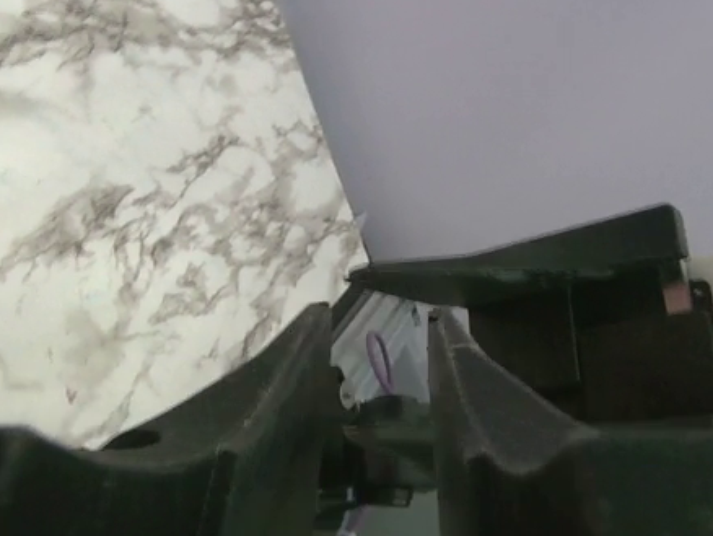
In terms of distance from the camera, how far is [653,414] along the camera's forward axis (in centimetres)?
22.2

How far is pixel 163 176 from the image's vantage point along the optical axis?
1.685ft

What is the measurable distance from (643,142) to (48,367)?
57.4 centimetres

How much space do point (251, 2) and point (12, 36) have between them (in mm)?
284

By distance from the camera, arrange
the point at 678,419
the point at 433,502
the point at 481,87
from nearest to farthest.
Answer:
the point at 678,419
the point at 481,87
the point at 433,502

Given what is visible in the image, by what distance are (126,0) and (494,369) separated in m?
0.50

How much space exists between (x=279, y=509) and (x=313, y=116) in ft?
2.17

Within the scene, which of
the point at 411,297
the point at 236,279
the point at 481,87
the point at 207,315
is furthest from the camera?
the point at 481,87

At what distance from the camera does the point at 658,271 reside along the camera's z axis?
231mm

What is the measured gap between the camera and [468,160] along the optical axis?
72.7cm

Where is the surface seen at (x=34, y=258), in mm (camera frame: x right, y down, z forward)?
(-200, -6, 412)

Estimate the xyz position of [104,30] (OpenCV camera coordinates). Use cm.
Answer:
(-18.7, -17.7, 48.0)

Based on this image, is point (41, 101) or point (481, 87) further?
point (481, 87)

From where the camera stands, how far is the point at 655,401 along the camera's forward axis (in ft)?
0.73

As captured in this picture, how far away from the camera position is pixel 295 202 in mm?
669

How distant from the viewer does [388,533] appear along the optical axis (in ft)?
2.42

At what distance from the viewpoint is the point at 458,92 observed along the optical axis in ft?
2.28

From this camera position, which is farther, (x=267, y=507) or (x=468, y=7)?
(x=468, y=7)

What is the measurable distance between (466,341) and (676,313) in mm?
146

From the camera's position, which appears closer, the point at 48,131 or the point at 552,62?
the point at 48,131

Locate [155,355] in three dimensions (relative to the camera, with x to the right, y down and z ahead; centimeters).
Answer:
(-14.7, 6.4, 48.4)

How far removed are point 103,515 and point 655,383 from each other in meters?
0.22

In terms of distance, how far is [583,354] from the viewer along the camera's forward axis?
9.31 inches
